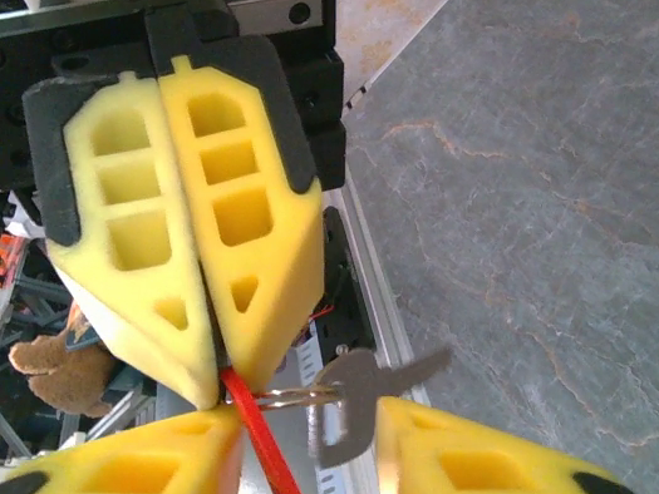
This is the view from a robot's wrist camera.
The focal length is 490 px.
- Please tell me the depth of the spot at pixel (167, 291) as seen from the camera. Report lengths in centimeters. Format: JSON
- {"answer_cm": 8.2}
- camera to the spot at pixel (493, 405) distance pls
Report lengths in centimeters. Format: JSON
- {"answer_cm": 37.7}
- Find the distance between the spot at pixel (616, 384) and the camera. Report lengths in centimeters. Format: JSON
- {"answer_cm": 31.9}
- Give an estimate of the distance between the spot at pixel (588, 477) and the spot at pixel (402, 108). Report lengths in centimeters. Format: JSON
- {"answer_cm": 55.0}
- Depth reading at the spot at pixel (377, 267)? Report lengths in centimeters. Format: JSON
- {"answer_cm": 52.3}
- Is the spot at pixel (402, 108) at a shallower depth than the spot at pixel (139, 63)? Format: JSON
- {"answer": false}
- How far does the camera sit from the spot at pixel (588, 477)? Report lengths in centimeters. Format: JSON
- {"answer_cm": 6.6}
